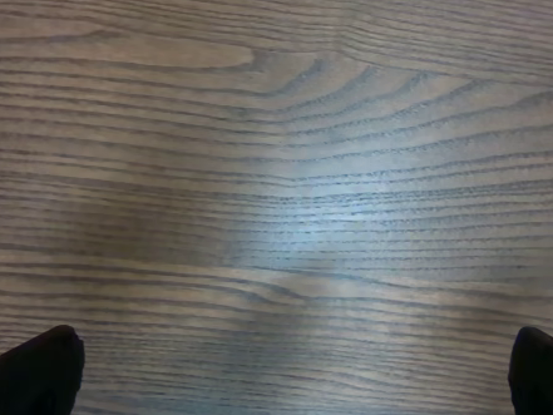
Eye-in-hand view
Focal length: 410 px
How far from the camera would you say point (470,120) is (meters)? 0.238 metres
How far from the camera would you say point (440,31) is (meters)? 0.240 metres
How far from the camera would you say point (18,43) is (meters)? 0.224 metres
How far from the camera would you say point (265,276) is (meters)? 0.225 metres
How far from the camera would you say point (205,342) is (meters)? 0.220 metres
How far from the camera would you say point (507,84) is (meters)? 0.241 metres
